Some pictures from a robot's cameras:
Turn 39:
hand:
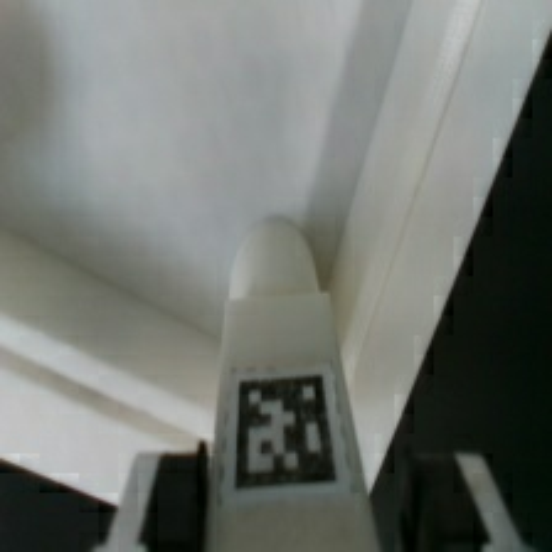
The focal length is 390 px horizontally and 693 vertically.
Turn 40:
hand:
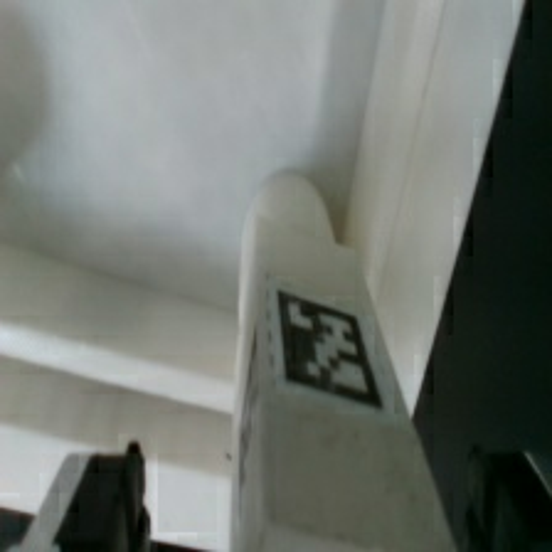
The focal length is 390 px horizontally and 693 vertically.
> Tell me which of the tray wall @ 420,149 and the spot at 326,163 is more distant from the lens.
spot at 326,163
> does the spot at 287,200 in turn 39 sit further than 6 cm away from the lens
Yes.
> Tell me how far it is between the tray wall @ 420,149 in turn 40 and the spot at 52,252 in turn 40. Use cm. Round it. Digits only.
12
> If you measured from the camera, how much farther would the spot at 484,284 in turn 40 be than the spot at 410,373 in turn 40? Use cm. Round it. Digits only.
3
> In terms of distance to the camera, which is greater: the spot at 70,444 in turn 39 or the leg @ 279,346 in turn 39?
spot at 70,444 in turn 39
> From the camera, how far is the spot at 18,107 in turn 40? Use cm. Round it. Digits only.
12
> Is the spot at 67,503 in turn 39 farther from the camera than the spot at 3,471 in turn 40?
Yes.
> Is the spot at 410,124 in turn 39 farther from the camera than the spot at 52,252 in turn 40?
No.
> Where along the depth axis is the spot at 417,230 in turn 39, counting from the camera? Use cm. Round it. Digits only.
12
